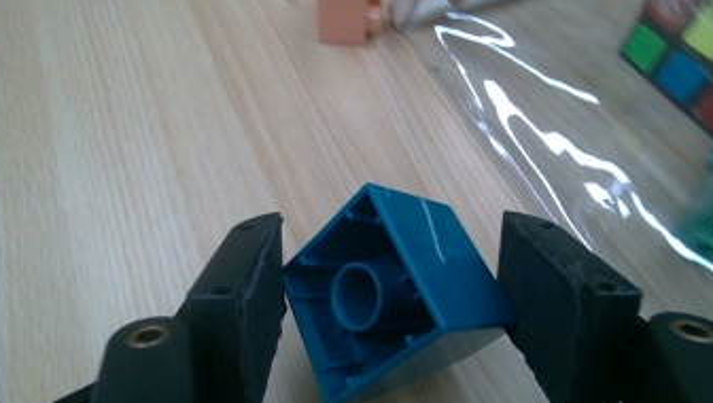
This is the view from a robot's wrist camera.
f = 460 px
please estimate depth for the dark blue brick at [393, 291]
0.080 m

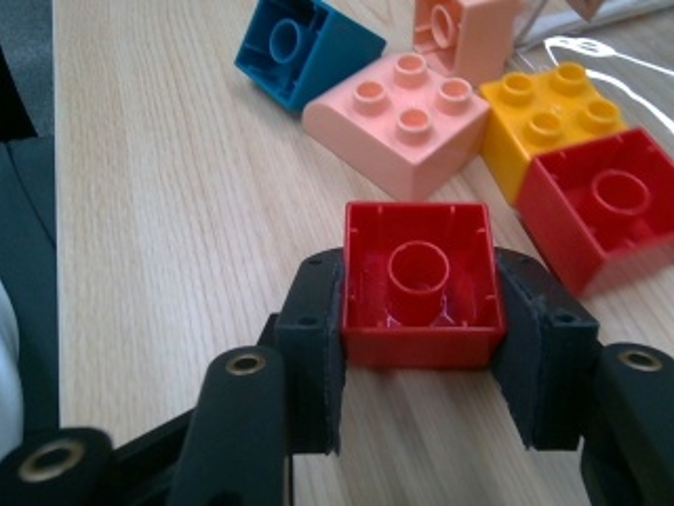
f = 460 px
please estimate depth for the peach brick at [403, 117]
0.117 m

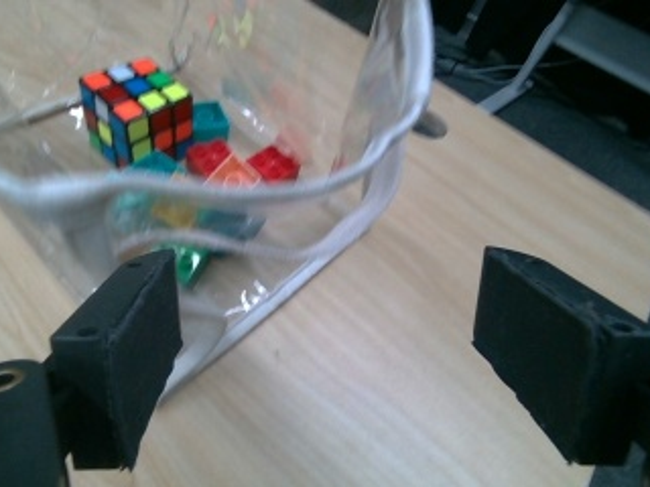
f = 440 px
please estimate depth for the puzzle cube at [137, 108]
0.281 m

